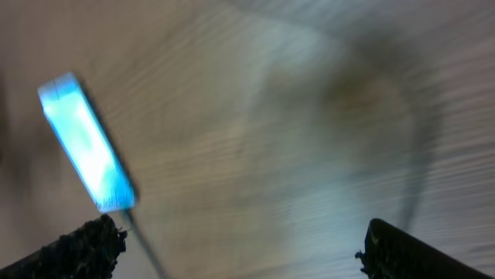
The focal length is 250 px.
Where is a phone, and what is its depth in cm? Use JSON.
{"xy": [67, 109], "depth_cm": 28.9}
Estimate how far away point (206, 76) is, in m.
0.232
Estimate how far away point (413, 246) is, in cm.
7.0
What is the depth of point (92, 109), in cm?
28.8
